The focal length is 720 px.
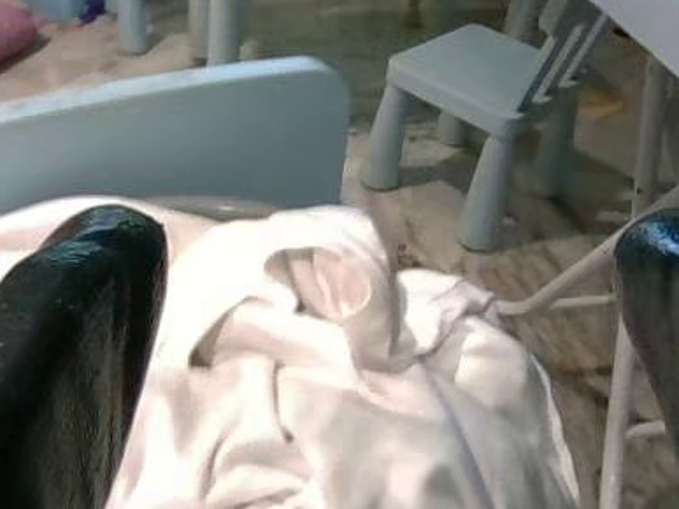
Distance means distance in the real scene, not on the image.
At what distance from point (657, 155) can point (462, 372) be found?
1.846 ft

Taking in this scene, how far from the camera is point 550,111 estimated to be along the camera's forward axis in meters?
1.195

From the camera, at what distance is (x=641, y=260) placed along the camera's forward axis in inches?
3.75

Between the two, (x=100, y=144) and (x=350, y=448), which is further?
(x=100, y=144)

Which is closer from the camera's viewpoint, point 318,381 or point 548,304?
point 318,381

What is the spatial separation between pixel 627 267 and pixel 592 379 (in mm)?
1064

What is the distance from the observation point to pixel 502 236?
1322 millimetres

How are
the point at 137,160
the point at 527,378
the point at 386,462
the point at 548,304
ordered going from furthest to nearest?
the point at 548,304, the point at 137,160, the point at 527,378, the point at 386,462

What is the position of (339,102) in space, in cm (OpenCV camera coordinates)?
(0.0, -11.2, 51.0)

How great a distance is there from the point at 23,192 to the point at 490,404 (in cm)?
30.3

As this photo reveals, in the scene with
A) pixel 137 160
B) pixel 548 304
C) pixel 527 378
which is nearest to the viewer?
pixel 527 378

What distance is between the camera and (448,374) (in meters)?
0.342

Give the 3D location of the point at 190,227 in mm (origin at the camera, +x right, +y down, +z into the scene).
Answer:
(-86, -16, 407)

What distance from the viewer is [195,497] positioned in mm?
284

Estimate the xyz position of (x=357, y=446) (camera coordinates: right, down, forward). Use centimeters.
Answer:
(0.7, 7.5, 28.1)

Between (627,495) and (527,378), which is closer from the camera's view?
(527,378)

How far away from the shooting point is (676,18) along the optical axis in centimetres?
40.3

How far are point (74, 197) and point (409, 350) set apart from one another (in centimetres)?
24.6

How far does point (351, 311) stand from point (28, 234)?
20.3 centimetres

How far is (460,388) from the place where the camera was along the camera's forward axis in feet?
1.094

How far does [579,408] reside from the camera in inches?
41.30

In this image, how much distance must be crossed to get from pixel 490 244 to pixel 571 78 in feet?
1.076

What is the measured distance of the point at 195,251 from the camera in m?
0.379
